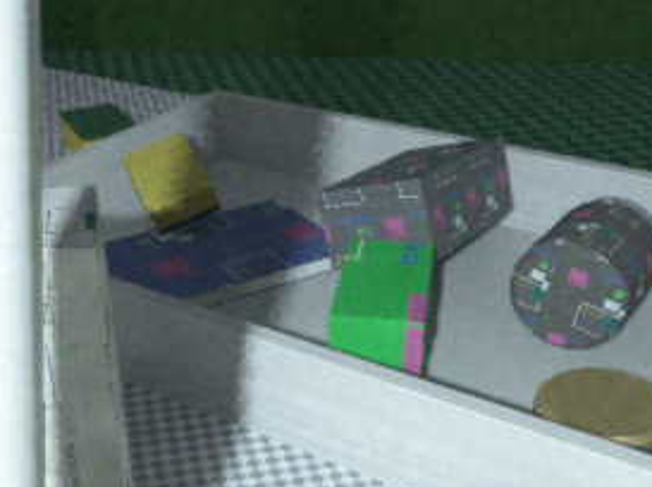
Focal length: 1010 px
### what is distance of the jar at (588, 273) to the camera
Tell me briefly.
The estimated depth of the jar at (588, 273) from the camera is 72.2 cm.

### what is distance of the spot at pixel (512, 168) to the camera
Tell me briefly.
The estimated depth of the spot at pixel (512, 168) from the camera is 93.2 cm.

### what is distance of the spot at pixel (108, 366) to the camera
Tell me briefly.
The estimated depth of the spot at pixel (108, 366) from the camera is 47.9 cm.

